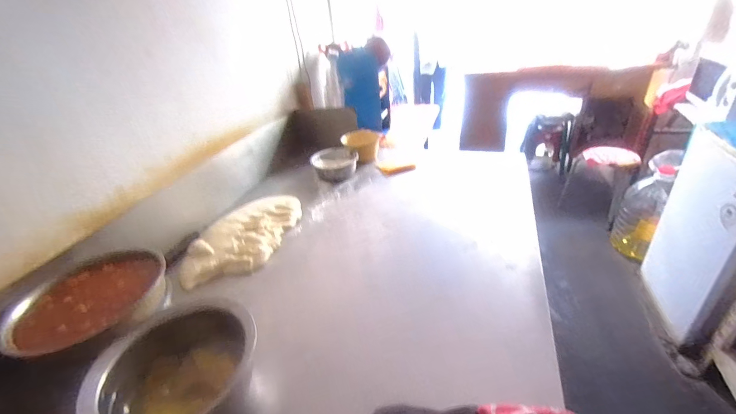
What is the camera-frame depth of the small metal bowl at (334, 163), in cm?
131.4
